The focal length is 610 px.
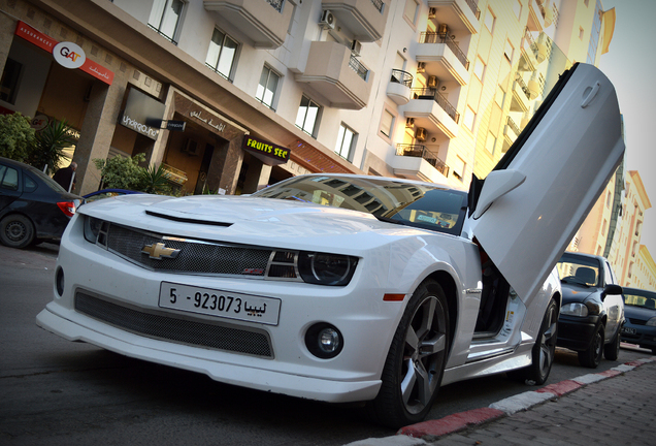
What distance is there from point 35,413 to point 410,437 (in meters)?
1.60

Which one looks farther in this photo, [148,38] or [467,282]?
[148,38]

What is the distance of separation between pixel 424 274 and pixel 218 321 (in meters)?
1.05

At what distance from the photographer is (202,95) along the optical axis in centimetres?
1847

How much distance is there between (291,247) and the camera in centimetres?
277

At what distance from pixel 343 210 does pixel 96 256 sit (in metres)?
1.52

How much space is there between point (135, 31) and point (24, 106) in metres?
4.10

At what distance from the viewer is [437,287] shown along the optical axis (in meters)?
3.28

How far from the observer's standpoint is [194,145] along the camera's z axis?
72.6ft

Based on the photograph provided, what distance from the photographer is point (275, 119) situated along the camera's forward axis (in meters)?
20.9

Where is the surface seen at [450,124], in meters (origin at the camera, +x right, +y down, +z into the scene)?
(6.71, -5.41, 33.41)

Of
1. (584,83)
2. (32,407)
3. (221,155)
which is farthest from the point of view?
(221,155)

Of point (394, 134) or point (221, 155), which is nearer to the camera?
point (221, 155)

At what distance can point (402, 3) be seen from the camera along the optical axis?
94.7 ft

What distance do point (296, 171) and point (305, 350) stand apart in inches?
839

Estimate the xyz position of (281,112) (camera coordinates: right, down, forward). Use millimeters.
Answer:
(-1664, -3932, 21578)

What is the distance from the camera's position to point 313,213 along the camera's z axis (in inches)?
133

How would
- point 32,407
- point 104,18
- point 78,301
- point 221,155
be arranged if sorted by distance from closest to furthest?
point 32,407 < point 78,301 < point 104,18 < point 221,155

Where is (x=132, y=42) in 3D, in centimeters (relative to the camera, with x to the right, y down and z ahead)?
(-505, -465, 1573)

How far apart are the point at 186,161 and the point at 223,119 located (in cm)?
350

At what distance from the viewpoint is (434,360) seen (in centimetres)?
340

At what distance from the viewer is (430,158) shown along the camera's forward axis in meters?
32.9

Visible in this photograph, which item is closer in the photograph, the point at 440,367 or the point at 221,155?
the point at 440,367
